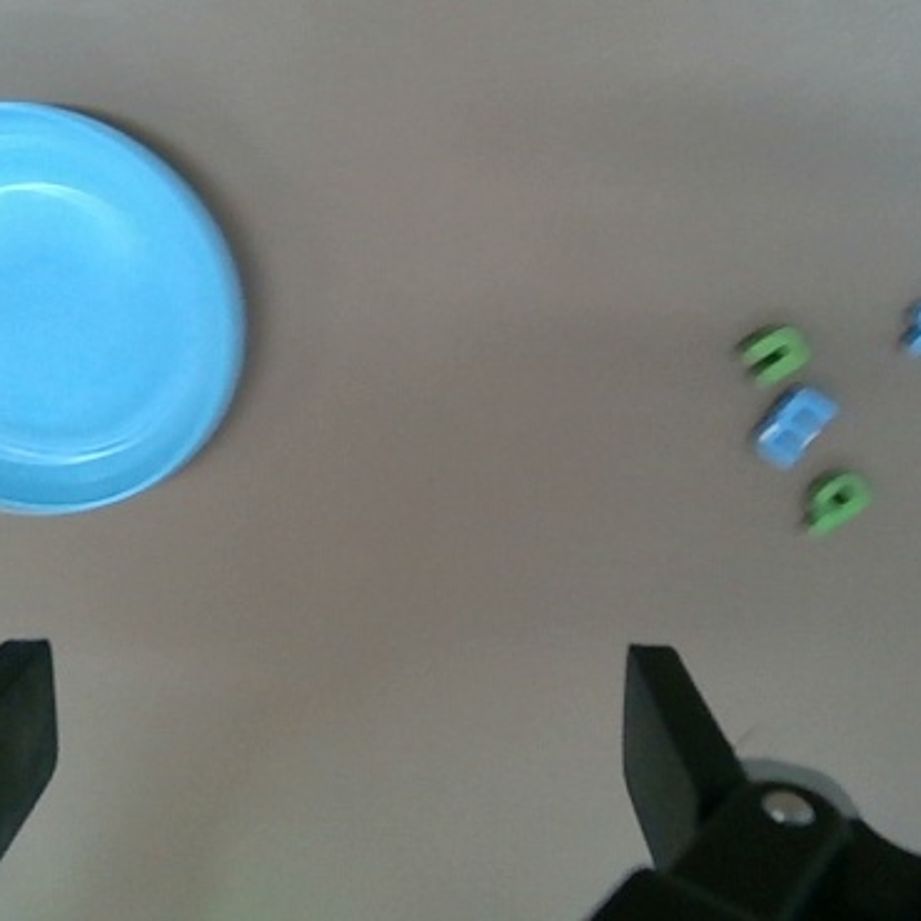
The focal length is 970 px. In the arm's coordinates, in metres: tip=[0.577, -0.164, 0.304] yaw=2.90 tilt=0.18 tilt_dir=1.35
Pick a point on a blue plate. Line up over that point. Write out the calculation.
Blue plate: at (23, 305)
Going straight down, the gripper lands at: (374, 286)
Offset right in the image ≈ -0.170 m
Offset up in the image ≈ -0.006 m
Image right, in the arm's axes = (cos(yaw), sin(yaw)) = (cos(2.90), sin(2.90)) = (-0.971, 0.239)
Image up, in the arm's axes = (-sin(yaw), cos(yaw)) = (-0.239, -0.971)
Move = offset right × image right + offset up × image up = -0.170 × (-0.971, 0.239) + (-0.006) × (-0.239, -0.971) = (0.167, -0.035) m
New position = tip + move = (0.577, -0.164) + (0.167, -0.035) = (0.744, -0.199) m
Distance to move = √(0.167² + (-0.035)²) = 0.171 m
Already lined up (within 0.02 m)? 0.171 ≥ 0.02, so no
